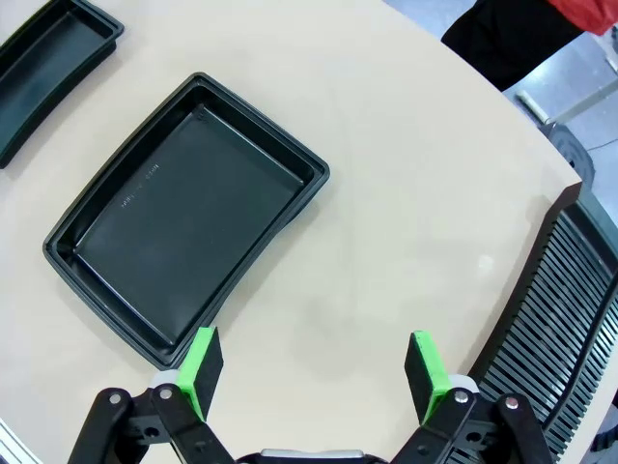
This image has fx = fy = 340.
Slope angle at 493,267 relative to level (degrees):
0 deg
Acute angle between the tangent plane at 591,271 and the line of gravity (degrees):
87 deg
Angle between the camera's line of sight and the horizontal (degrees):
77 deg
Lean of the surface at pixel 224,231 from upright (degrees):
89 deg
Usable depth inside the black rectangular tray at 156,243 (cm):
3.0 cm
